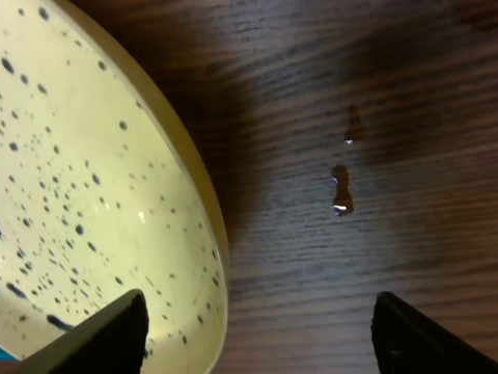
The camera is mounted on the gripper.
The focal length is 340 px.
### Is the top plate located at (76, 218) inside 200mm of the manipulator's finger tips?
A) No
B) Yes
B

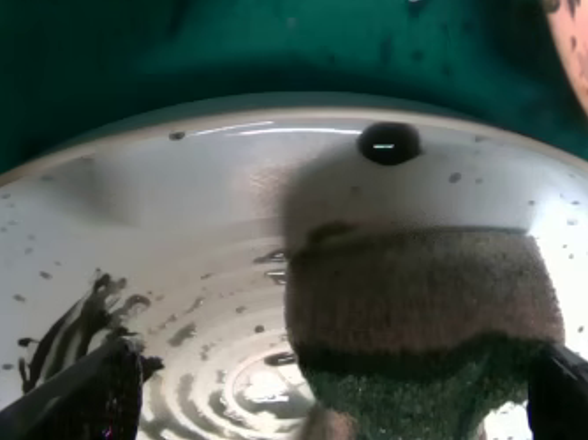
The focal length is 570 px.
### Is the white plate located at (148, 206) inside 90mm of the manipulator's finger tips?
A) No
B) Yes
B

